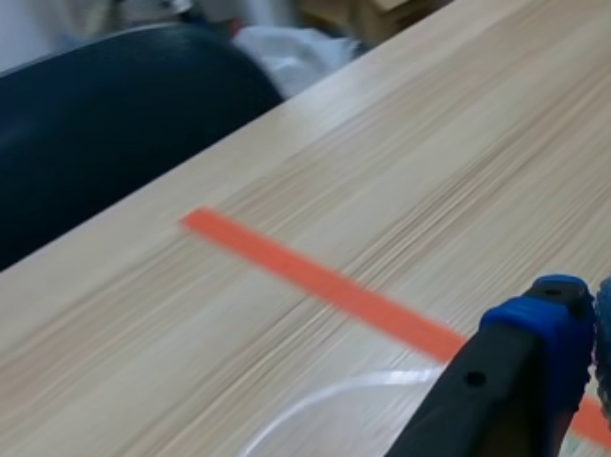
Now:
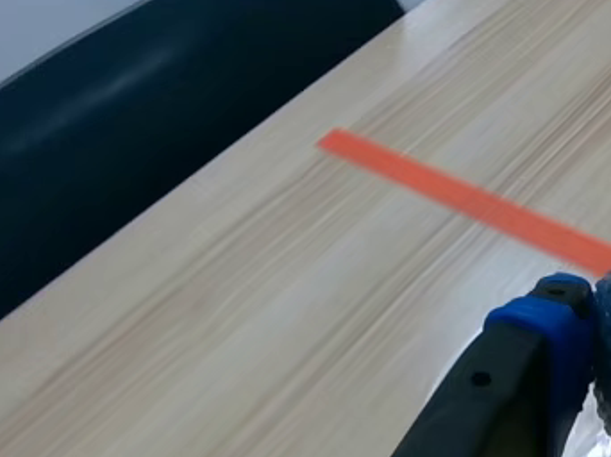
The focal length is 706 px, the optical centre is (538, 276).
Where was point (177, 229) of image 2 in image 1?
[18, 301]
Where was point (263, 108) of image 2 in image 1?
[130, 183]
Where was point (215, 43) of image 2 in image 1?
[83, 117]
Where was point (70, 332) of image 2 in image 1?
out of view
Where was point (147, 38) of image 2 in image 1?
[8, 107]
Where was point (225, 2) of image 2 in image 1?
[99, 78]
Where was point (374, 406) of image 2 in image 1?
out of view
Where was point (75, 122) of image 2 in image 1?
out of view
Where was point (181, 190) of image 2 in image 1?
[28, 261]
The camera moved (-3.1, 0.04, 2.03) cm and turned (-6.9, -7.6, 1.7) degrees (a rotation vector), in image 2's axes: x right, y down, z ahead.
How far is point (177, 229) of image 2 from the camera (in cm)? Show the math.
In image 1: (18, 301)
Lens distortion: too large to triangulate
Depth by eye ≈ 43.8 cm
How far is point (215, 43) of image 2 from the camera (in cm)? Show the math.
In image 1: (83, 117)
Lens distortion: too large to triangulate
Depth by eye ≈ 50.9 cm
